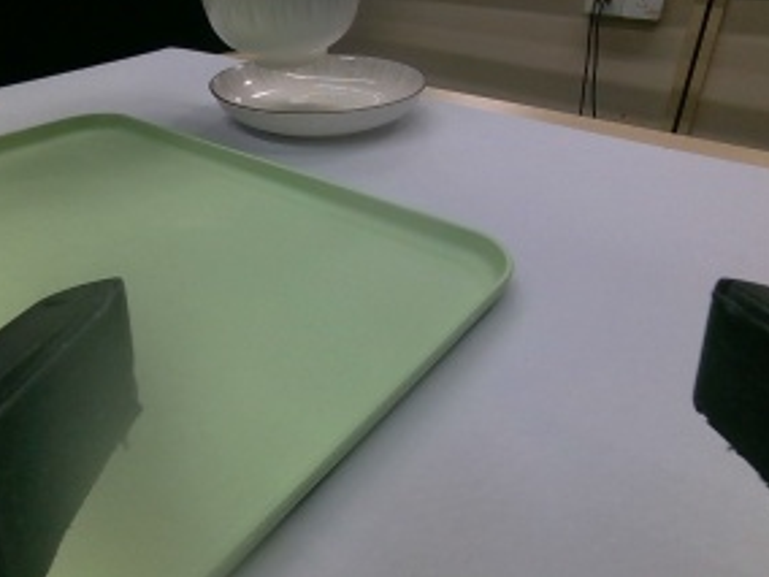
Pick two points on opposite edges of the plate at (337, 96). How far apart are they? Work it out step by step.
Real size ≈ 16.2 cm
Edges: (219, 104), (424, 87)
Size in the image = sqrt((424 - 219)^2 + (104 - 87)^2) = 206 px
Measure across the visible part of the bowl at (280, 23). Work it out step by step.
Real size ≈ 10.1 cm
Edges: (209, 18), (355, 4)
Size in the image = sqrt((355 - 209)^2 + (18 - 4)^2) = 147 px
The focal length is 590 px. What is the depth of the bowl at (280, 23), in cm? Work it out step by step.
Distance = focal length * real size / size in the image = 590 * 10.1 / 147 = 40.5 cm
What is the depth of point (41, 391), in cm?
6.4
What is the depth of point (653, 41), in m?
1.349
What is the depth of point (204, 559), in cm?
16.8
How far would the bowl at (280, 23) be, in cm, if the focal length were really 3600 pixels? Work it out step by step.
Distance = focal length * real size / size in the image = 3600 * 10.1 / 147 = 247.3 cm
